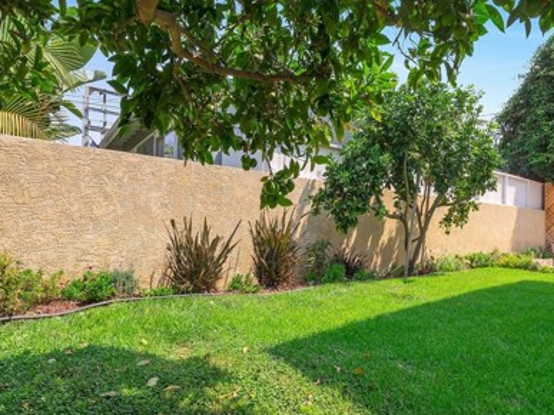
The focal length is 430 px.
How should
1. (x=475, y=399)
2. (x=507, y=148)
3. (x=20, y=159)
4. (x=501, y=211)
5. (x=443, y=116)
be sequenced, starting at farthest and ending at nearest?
(x=507, y=148) > (x=501, y=211) > (x=443, y=116) > (x=20, y=159) > (x=475, y=399)

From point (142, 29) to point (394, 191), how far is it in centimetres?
795

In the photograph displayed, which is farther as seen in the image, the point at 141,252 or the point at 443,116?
the point at 443,116

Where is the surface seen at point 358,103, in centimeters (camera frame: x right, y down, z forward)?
(60, -75, 316)

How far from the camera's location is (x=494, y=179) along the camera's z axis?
9868 millimetres

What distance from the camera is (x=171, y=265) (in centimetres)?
653

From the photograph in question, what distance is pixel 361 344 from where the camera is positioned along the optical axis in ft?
13.6

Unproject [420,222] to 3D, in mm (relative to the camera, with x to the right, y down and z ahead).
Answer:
(3362, 363, 9893)

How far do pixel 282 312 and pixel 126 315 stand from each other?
5.84 feet

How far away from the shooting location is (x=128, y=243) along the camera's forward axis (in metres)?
6.21

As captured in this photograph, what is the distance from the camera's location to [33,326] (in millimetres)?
4260

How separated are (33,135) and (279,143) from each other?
24.2 ft

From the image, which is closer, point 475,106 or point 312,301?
point 312,301

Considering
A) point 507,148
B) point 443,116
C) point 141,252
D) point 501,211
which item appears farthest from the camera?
point 507,148

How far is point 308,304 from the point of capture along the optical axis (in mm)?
5877

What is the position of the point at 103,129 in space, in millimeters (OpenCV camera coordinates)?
(-6423, -2880, 16806)

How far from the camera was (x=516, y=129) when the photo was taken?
18575mm

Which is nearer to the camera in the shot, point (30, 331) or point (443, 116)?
point (30, 331)

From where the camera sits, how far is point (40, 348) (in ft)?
12.1

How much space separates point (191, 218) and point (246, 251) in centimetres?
123

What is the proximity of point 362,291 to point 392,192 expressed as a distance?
3741 millimetres

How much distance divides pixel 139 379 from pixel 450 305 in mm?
4628

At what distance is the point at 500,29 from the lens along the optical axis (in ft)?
6.60
